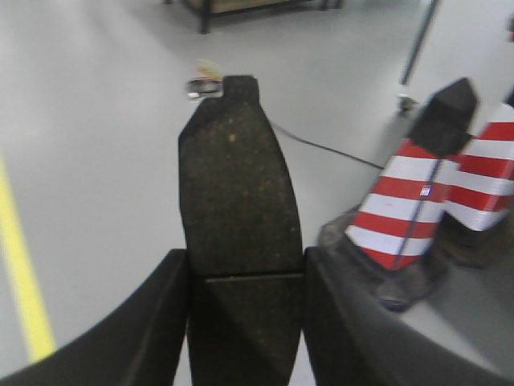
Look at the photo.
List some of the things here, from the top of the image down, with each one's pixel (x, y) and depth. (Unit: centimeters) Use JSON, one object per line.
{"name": "small metal object", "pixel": [197, 88], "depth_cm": 218.0}
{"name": "small metal object", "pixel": [405, 104], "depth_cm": 212.9}
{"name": "red white striped object", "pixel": [482, 191], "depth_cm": 133.4}
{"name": "red white striped object", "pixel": [396, 223], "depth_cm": 116.8}

